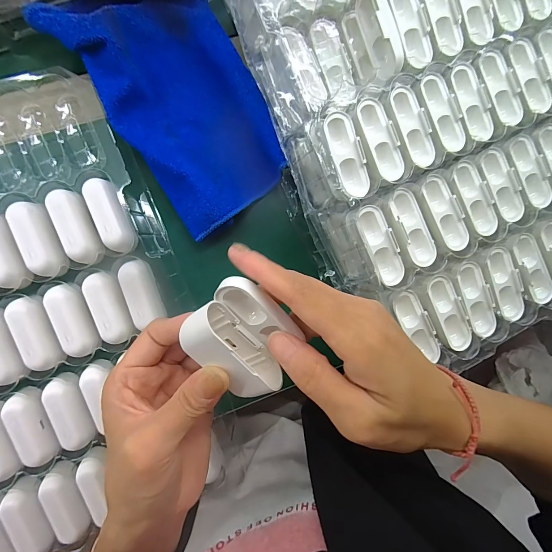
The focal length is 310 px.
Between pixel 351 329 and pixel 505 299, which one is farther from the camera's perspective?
pixel 505 299

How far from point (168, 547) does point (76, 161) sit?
313 millimetres

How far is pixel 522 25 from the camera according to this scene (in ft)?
0.870

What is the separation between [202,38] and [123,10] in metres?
0.064

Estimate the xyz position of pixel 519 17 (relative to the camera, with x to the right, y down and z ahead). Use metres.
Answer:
(0.208, -0.221, 0.265)

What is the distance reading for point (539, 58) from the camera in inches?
10.60

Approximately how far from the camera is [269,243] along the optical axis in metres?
0.317

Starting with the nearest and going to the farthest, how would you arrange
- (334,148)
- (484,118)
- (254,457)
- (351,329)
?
(351,329), (334,148), (484,118), (254,457)

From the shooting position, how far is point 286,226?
313 millimetres

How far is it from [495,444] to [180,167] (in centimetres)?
29.0

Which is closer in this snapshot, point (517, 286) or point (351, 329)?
point (351, 329)

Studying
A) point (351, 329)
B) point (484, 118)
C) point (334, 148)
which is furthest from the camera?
point (484, 118)

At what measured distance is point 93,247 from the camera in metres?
0.262

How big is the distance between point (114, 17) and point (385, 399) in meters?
0.335

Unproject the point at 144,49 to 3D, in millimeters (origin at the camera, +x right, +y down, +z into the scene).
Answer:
(-114, -195, 267)

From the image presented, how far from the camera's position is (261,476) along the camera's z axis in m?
0.298

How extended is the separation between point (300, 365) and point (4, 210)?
267mm

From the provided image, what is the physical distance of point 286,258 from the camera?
31.9 cm

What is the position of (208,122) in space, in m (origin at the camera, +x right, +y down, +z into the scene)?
(-0.061, -0.140, 0.281)

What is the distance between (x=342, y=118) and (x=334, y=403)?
203mm

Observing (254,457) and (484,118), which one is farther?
(254,457)

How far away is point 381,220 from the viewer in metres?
0.244

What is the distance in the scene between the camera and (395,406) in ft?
0.475
